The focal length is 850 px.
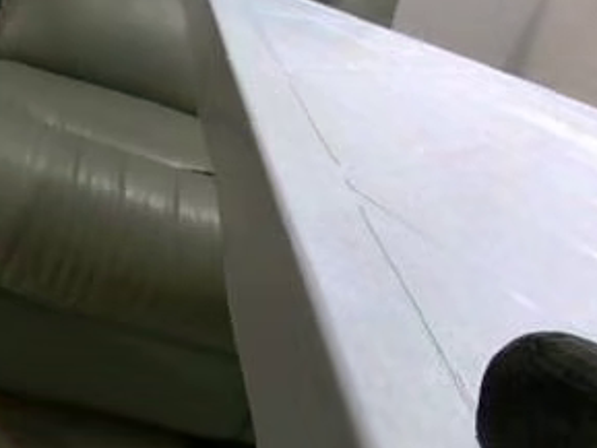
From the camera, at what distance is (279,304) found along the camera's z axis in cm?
24.7

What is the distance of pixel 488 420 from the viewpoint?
0.343 feet

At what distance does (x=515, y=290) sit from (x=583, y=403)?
212mm

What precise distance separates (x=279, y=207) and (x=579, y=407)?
0.193m

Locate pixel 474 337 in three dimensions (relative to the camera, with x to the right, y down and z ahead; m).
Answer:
(0.049, 0.033, 0.244)

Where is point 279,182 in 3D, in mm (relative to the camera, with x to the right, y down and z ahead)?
(-7, -14, 297)

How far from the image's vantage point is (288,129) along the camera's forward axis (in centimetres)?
37.2

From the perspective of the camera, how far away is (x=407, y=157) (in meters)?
0.409

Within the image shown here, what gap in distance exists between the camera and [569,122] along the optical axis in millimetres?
723

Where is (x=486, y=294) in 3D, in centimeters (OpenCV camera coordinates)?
(5.8, 2.3, 27.7)

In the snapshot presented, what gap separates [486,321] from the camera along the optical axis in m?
0.255

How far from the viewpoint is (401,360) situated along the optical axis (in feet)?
0.698

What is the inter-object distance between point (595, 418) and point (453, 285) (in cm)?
18.6

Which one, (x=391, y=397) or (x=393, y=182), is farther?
(x=393, y=182)

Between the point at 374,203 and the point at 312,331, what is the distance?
11.1 cm

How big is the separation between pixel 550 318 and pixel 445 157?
17.4cm

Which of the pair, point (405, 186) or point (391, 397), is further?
point (405, 186)

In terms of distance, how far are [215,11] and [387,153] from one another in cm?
19.8

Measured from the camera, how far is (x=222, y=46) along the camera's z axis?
1.625ft

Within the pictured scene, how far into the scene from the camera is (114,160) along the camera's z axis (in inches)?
39.80
